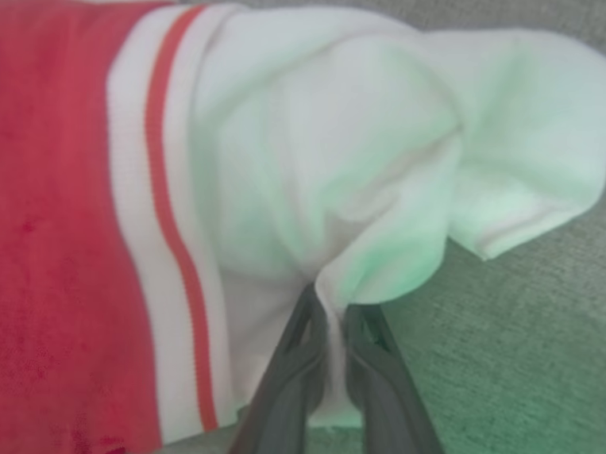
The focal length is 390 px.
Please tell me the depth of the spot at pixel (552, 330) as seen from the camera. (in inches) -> about 3.5 inches
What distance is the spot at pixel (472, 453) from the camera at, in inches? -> about 3.6 inches
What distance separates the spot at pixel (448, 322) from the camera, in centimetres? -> about 9.2 centimetres
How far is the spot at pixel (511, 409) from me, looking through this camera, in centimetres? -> about 9.1 centimetres
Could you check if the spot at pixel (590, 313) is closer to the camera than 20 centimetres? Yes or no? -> yes
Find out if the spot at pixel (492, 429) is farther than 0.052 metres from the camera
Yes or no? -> yes
